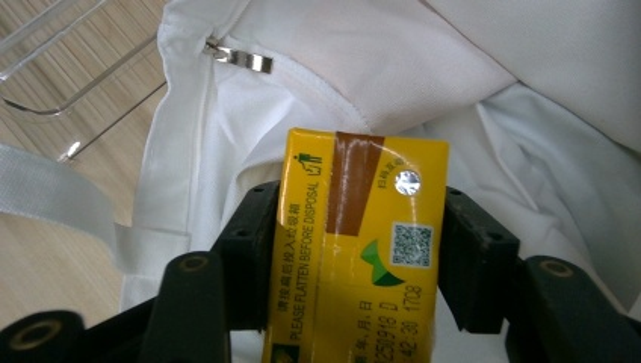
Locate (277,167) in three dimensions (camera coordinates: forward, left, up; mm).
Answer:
(154, 20, 7)

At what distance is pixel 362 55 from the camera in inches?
6.16

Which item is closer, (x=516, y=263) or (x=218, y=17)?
(x=516, y=263)

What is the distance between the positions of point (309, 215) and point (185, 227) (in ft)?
0.386

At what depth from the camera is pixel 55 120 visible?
19.0 centimetres

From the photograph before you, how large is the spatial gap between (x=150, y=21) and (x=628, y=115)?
0.797 ft

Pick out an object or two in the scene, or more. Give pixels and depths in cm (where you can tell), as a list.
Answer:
- clear plastic tray [46, 83]
- yellow drink carton [363, 227]: 8.1 cm
- white cloth bag [393, 68]: 15.0 cm

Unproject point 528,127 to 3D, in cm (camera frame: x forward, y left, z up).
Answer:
(17.2, -10.9, 2.8)

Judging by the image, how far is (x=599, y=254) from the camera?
167 millimetres

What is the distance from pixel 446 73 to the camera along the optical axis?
0.496ft

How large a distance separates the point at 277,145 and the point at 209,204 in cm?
4.4

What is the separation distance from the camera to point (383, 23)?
0.161 metres

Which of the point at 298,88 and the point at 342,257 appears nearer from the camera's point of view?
the point at 342,257

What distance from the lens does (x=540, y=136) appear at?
17.1cm

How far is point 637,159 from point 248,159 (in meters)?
0.167

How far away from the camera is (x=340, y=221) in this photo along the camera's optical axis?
81 mm

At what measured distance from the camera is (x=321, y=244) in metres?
0.081

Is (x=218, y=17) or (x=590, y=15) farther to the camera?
(x=218, y=17)
